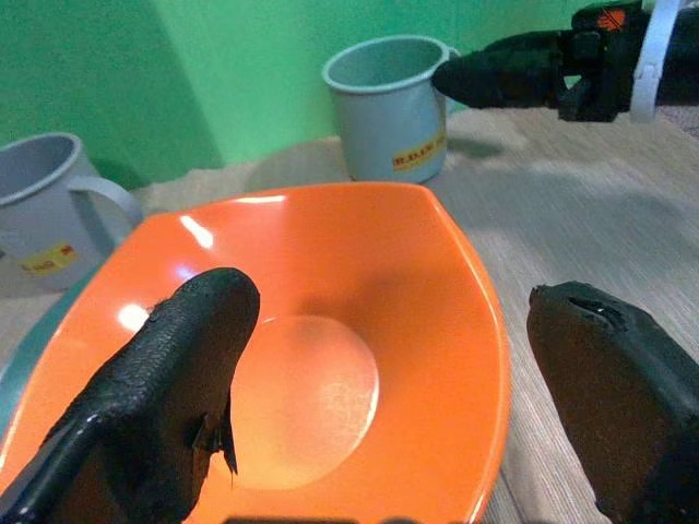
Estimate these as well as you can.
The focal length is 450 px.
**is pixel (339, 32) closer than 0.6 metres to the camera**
Yep

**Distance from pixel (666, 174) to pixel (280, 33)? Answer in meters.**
Approx. 0.291 metres

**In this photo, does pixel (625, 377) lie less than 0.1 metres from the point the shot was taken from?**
Yep

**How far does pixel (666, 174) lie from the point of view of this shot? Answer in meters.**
Approx. 0.295 metres

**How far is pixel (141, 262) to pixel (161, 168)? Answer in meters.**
Approx. 0.185 metres

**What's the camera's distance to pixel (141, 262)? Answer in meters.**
Approx. 0.229 metres

